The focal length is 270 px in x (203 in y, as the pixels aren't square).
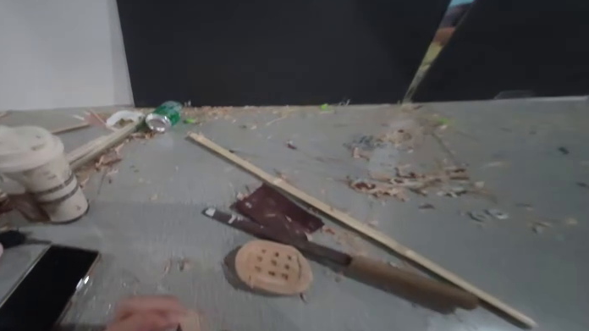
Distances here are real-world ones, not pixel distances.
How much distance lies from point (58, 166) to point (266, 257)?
0.298m

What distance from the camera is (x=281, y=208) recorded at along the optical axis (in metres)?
0.416

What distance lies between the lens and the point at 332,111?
81.0cm

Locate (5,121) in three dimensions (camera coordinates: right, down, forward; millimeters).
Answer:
(-717, -164, 482)

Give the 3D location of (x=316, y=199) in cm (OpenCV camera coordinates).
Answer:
(2.9, 7.2, 46.5)

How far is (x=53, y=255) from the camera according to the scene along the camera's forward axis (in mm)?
252

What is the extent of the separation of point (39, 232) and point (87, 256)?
10.2cm

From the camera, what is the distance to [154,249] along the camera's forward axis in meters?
0.306

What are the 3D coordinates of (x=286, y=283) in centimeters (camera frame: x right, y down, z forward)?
(-0.8, 17.4, 30.7)

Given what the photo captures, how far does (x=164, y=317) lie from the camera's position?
0.135 m

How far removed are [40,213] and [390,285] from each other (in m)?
0.436

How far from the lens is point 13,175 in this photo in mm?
199

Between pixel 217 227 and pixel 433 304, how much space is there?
0.254 meters

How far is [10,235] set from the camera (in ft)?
0.832

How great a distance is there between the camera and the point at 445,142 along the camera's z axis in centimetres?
73.0

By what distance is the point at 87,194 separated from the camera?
1.180 feet

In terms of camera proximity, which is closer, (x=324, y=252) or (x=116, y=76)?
(x=324, y=252)

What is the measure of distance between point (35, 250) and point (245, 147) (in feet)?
1.474

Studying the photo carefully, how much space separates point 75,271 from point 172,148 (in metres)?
0.361
